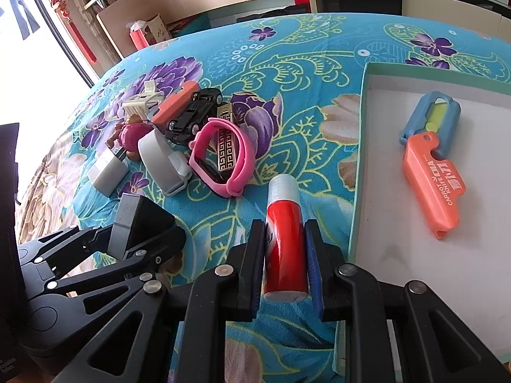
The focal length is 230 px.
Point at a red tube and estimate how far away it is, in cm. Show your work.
Pixel: (285, 240)
Edges: (267, 238), (304, 238)
Size in pixels = 304 - 267 = 37 px
Physical size ≈ 1.8 cm
Depth = focal length * physical size / size in pixels = 230 * 1.8 / 37 = 11.2 cm
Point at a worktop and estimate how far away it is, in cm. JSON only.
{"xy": [290, 66], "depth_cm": 25.2}
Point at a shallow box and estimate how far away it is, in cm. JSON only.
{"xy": [362, 141], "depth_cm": 15.3}
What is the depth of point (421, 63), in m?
0.215
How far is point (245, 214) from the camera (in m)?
0.163
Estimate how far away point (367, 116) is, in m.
0.184
